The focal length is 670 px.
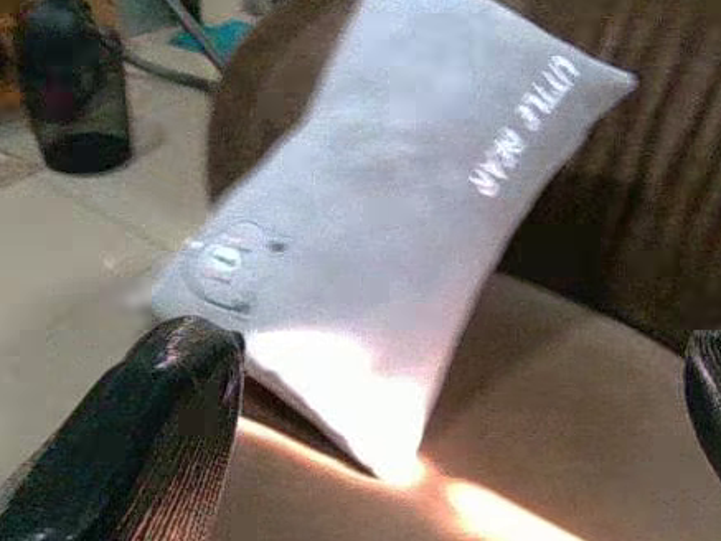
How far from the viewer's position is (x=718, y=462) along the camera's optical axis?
92mm

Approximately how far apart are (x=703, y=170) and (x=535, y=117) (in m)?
0.21

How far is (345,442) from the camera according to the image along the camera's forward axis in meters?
0.49

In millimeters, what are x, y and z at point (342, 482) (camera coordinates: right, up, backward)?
(-13, -158, -494)

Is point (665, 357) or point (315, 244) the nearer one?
point (315, 244)

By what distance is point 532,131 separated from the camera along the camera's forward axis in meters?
0.54

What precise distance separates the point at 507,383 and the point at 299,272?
227 millimetres

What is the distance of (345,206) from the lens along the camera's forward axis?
1.662ft

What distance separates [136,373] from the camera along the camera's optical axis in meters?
0.08

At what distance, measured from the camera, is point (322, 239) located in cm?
50.1

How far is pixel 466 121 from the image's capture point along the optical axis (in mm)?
528

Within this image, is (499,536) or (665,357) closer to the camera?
(499,536)

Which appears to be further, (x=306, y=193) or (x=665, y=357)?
(x=665, y=357)

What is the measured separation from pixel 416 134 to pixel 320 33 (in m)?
0.21

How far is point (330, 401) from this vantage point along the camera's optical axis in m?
0.49

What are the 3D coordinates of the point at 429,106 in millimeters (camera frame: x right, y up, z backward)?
(55, 129, -531)

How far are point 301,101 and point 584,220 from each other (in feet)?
1.04

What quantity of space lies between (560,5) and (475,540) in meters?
0.54

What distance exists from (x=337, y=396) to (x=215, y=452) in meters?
0.40

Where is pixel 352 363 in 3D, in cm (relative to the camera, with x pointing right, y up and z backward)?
(-0.6, -6.8, -48.5)

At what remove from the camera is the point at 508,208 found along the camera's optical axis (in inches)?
21.18
